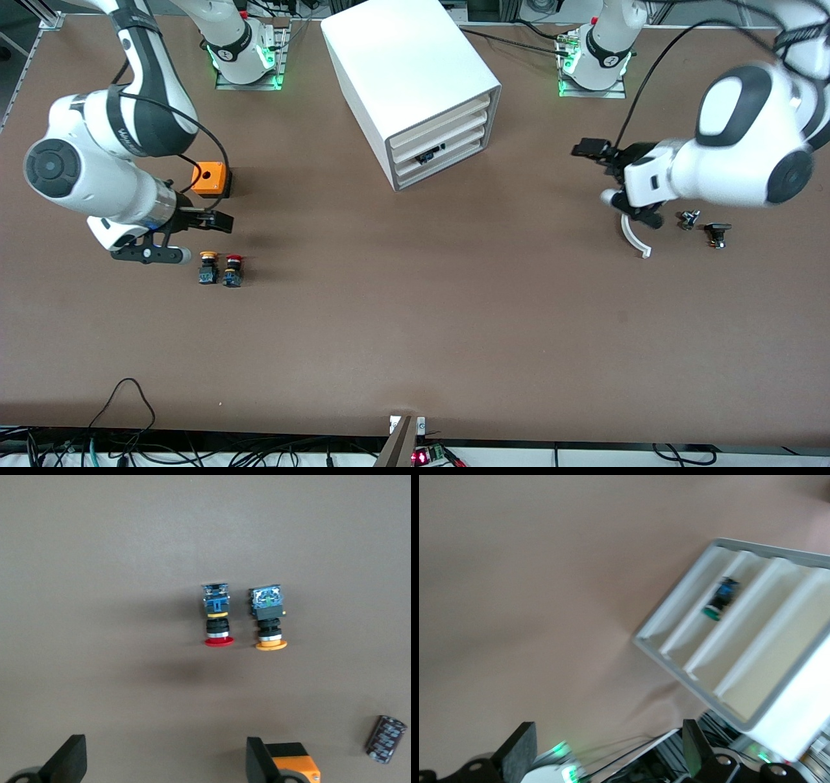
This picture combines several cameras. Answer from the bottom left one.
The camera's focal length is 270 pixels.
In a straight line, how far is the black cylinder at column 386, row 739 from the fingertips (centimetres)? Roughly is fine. 37 cm
